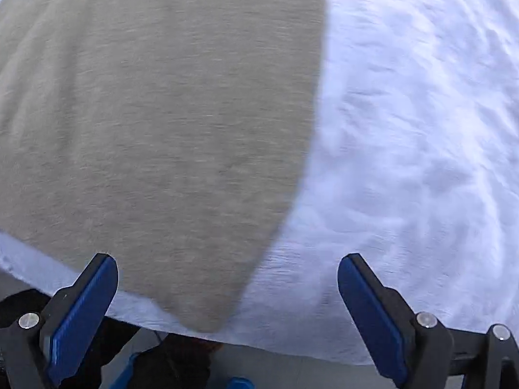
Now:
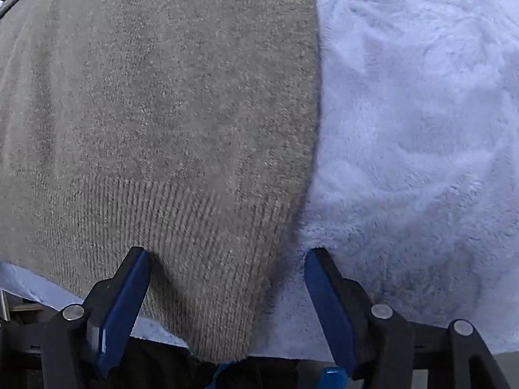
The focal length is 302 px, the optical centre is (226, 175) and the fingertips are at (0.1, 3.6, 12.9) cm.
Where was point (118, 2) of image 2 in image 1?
[161, 31]
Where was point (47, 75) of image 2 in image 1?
[74, 69]
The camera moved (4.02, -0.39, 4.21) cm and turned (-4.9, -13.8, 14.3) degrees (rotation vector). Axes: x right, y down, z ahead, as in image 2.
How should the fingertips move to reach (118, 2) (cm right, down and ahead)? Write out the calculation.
Match in image 1: (161, 31)
Lens distortion: significant, but it mostly cancels in the depth
Corrected for the turn = (161, 31) rotated by (4.9, 13.8, -14.3) degrees = (196, 16)
Disparity in x = 196 - 118 = 78 px
Pixels from centre = 196 - 226 = -30 px
Depth = (focal length * move right - pixels from centre * move ahead) / disparity = (302 * 4.02 - (-30) * 4.21) / 78 = (1214.04 - (-126.3)) / 78 = 1340.34 / 78 = 17.2 cm
Right of the camera ≈ -7.4 cm
Down from the camera ≈ -11.8 cm
From the fingertips = (right, down, depth) - fingertips = (-7.4, -11.8, 17.2) - (0.1, 3.6, 12.9) = (-7.5, -15.4, 4.3) cm
Between the fingers? no
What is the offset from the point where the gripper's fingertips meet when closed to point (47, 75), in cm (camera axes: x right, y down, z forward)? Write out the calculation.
Match in image 1: (74, 69)
Lens distortion: significant, but it mostly cancels in the depth
Corrected for the turn = (74, 69) rotated by (4.9, 13.8, -14.3) degrees = (131, 81)
Disparity in x = 131 - 47 = 84 px
Pixels from centre = 131 - 226 = -95 px
Depth = (focal length * move right - pixels from centre * move ahead) / disparity = (302 * 4.02 - (-95) * 4.21) / 84 = (1214.04 - (-399.95)) / 84 = 1613.99 / 84 = 19.2 cm
Right of the camera ≈ -13.7 cm
Down from the camera ≈ -7.7 cm
From the fingertips = (right, down, depth) - fingertips = (-13.7, -7.7, 19.2) - (0.1, 3.6, 12.9) = (-13.8, -11.3, 6.3) cm
Between the fingers? no
